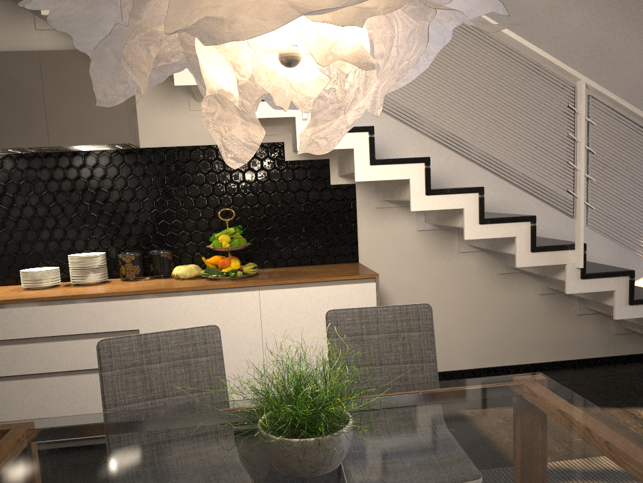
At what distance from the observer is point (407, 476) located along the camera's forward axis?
1.34 m

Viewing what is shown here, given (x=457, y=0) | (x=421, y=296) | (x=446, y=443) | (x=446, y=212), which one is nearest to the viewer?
(x=457, y=0)

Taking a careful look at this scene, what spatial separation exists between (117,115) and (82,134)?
22 centimetres

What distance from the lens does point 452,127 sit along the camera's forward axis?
308 centimetres

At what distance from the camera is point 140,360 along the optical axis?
203cm

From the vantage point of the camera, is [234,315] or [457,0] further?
[234,315]

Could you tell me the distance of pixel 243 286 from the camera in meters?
3.33

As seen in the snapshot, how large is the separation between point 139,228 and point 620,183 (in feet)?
9.40

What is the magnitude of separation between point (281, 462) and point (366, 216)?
9.15ft

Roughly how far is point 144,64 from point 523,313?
3551 millimetres

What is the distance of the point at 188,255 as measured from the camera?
3866 millimetres

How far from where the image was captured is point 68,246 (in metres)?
3.76

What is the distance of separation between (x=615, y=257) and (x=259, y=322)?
268 cm

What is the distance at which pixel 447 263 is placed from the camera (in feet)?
13.5

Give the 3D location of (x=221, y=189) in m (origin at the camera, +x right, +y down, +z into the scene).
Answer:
(-0.65, -0.33, 3.86)

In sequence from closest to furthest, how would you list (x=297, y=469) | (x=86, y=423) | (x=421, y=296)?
(x=297, y=469)
(x=86, y=423)
(x=421, y=296)

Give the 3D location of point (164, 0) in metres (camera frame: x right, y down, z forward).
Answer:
(-0.33, -0.51, 1.27)

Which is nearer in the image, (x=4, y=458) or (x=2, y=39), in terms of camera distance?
(x=4, y=458)

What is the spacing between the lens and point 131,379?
201 cm

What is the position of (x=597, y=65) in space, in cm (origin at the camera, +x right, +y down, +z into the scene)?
(191, -121, 415)

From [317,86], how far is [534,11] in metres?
3.19

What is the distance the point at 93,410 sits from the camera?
10.7ft

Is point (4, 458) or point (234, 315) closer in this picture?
point (4, 458)
